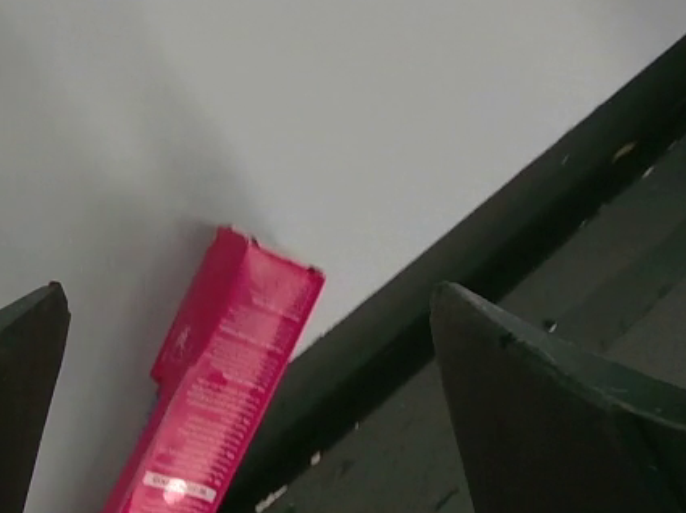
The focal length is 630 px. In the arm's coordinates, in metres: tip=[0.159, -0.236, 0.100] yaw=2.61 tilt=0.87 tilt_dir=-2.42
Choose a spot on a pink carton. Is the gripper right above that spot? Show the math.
Pink carton: pixel (233, 337)
Going straight down, the gripper lands at: (164, 259)
Offset right in the image: about 0.015 m
Offset up in the image: about -0.024 m
Image right, in the arm's axes = (cos(yaw), sin(yaw)) = (cos(2.61), sin(2.61)) = (-0.862, 0.507)
Image up, in the arm's axes = (-sin(yaw), cos(yaw)) = (-0.507, -0.862)
Move = offset right * image right + offset up * image up = 0.015 * (-0.862, 0.507) + (-0.024) * (-0.507, -0.862) = (-0.001, 0.028) m
New position = tip + move = (0.159, -0.236) + (-0.001, 0.028) = (0.158, -0.208) m
Length of the move = sqrt((-0.001)^2 + 0.028^2) = 0.028 m
Lined up (within 0.02 m)? 0.028 >= 0.02, so no
